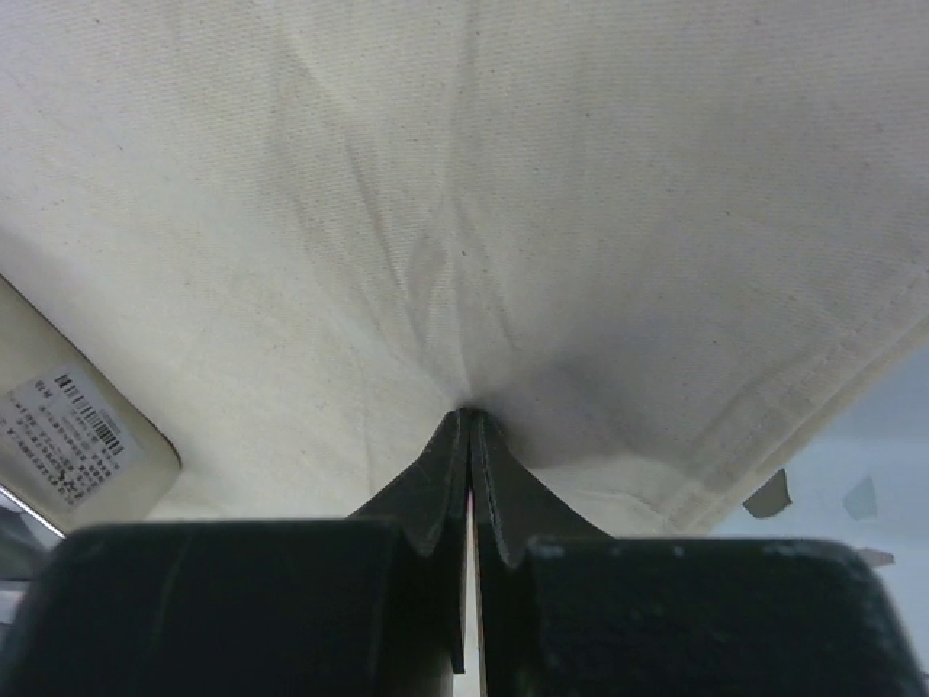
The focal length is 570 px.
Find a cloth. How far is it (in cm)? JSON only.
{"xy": [627, 225], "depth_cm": 10.3}
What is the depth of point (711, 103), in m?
0.09
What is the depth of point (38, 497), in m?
0.17
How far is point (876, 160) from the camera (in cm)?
8.5
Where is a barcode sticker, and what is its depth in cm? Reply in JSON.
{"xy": [60, 427], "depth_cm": 17.4}
